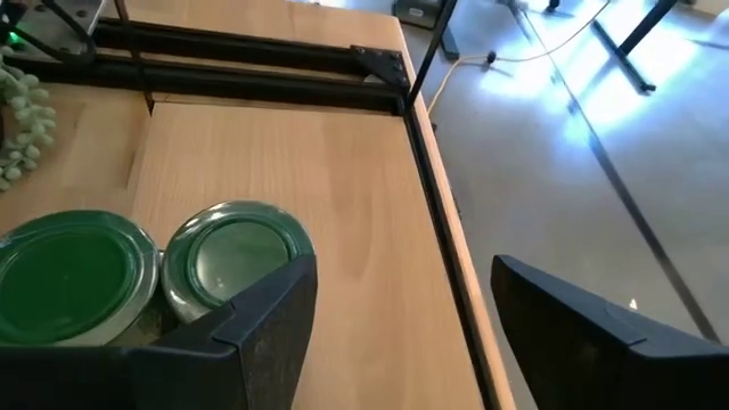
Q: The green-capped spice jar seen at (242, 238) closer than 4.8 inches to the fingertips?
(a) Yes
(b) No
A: (a) Yes
